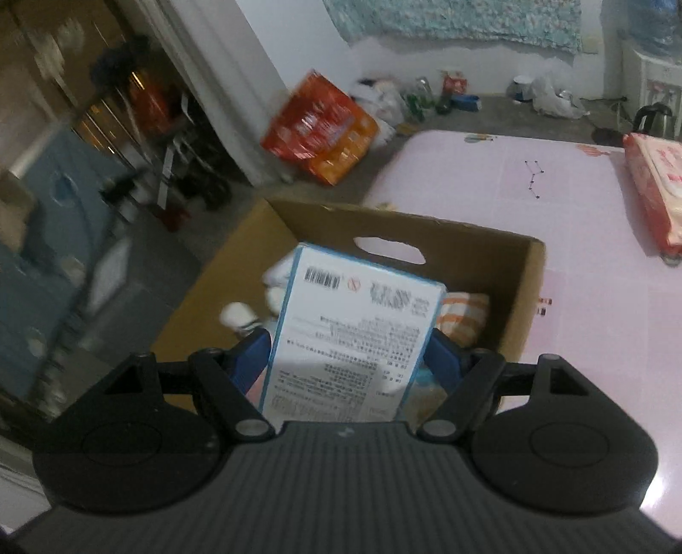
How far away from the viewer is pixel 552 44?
95.1 centimetres

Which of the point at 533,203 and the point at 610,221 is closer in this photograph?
the point at 610,221

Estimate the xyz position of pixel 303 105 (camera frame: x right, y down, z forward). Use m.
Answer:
(-0.165, -0.636, 1.209)

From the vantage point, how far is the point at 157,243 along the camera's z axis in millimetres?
1080

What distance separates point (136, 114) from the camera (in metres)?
1.584

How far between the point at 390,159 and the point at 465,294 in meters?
1.156

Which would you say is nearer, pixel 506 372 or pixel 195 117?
pixel 506 372

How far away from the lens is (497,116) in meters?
1.239

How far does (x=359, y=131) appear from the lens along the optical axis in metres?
1.326

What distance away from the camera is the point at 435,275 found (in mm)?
280

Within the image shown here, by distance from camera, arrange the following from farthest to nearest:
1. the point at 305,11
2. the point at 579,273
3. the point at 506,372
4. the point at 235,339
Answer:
the point at 305,11 → the point at 235,339 → the point at 579,273 → the point at 506,372

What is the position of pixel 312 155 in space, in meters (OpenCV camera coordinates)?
(-0.132, -0.442, 1.313)

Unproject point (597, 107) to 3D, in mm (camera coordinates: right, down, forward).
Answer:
(1182, -712, 1008)

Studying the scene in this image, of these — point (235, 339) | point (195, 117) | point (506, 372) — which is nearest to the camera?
point (506, 372)

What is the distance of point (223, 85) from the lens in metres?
1.117

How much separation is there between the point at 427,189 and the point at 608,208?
25.8 centimetres

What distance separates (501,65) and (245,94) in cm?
119.7

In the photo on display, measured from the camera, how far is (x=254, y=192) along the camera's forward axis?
157.7 centimetres

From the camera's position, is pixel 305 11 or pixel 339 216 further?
pixel 305 11

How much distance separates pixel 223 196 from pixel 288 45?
0.854 meters

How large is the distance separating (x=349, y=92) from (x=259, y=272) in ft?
4.872

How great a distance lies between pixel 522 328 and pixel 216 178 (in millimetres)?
1682

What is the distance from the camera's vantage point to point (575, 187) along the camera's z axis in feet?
1.094
